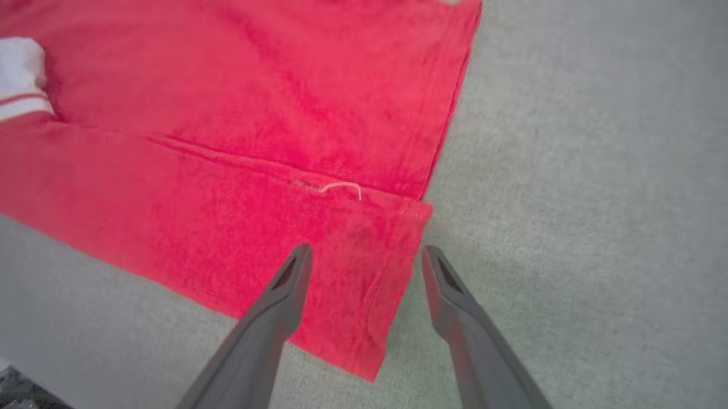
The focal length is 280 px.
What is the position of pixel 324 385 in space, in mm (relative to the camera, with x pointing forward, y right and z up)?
(150, -20, -98)

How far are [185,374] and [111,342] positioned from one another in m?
0.057

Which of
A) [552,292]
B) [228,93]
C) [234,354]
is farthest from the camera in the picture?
[228,93]

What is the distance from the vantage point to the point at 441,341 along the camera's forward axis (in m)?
0.147

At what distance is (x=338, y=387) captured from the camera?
0.149m

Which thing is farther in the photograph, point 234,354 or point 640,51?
point 640,51

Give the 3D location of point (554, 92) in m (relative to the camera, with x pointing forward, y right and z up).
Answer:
(0.171, 0.120, 0.070)

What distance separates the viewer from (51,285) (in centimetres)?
18.1

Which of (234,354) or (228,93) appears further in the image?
(228,93)

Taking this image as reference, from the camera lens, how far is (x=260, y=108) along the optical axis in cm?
17.5

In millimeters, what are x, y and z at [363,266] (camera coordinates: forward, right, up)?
(146, 1, -33)

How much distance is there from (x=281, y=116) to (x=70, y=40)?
19.5 centimetres

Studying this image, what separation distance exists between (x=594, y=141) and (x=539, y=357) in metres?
0.126

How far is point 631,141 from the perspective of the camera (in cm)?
16.0

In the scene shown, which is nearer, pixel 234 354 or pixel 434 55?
pixel 234 354

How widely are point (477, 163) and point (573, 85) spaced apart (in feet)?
0.276

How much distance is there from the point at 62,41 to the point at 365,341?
31.6 cm

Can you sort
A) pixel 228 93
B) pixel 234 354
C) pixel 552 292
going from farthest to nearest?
pixel 228 93 → pixel 552 292 → pixel 234 354

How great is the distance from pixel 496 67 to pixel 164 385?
0.282 m

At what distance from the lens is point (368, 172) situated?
0.158 m

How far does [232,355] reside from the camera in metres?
0.063

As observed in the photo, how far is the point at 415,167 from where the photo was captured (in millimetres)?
157

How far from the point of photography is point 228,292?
15.7 cm
